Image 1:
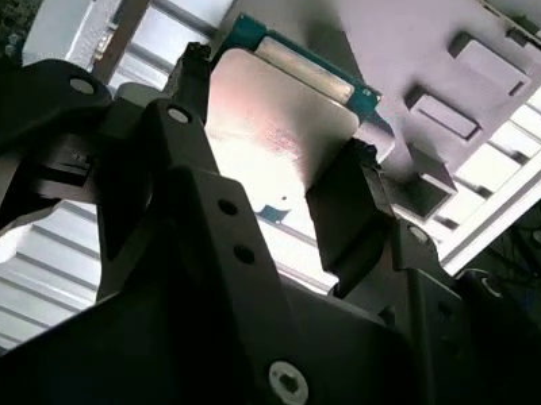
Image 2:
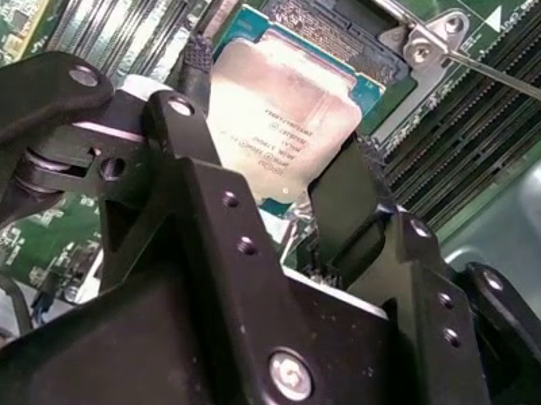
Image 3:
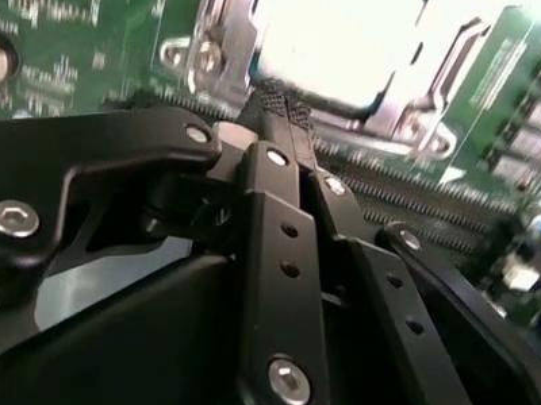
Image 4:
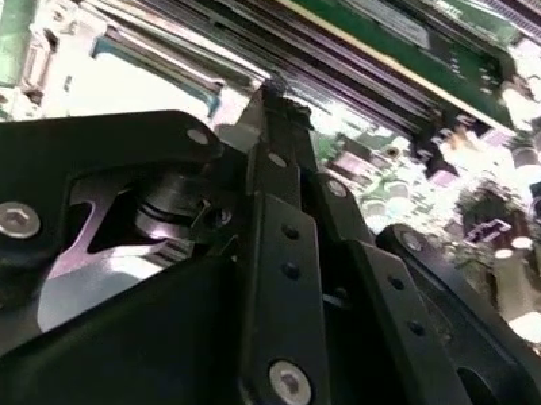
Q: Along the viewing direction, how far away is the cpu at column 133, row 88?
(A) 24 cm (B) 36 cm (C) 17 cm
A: C
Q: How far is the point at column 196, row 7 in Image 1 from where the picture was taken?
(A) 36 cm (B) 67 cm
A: A
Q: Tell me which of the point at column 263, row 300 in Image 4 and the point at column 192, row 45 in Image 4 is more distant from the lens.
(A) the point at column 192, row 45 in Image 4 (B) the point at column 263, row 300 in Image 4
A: A
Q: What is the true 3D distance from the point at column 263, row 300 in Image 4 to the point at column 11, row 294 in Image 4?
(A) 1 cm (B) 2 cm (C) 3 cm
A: C
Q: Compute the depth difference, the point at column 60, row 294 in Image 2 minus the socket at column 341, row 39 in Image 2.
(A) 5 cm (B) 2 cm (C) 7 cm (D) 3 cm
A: C
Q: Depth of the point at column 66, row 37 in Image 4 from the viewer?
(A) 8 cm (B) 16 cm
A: B
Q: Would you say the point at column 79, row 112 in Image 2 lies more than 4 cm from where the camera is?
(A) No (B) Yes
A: B
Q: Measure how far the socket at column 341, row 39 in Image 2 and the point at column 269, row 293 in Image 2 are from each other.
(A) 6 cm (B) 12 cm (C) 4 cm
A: B
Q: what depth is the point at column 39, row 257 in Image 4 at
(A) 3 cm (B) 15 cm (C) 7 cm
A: C
